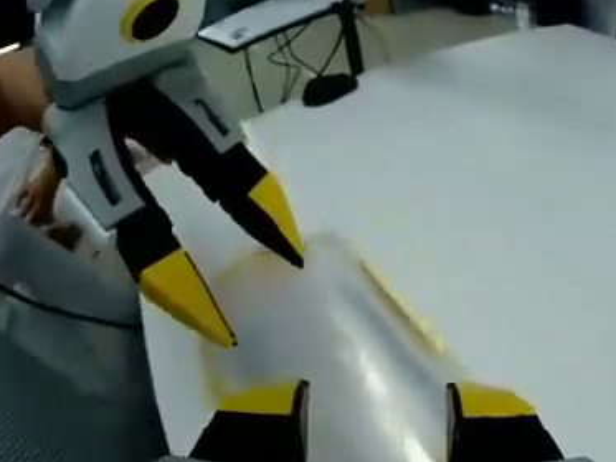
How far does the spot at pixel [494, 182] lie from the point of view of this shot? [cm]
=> 31.1 centimeters
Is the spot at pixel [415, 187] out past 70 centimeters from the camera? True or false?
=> False
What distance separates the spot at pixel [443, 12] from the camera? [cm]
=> 361.0 centimeters
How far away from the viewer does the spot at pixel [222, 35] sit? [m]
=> 0.581 meters
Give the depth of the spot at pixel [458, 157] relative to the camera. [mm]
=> 354 millimeters
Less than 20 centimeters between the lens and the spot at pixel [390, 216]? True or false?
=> False
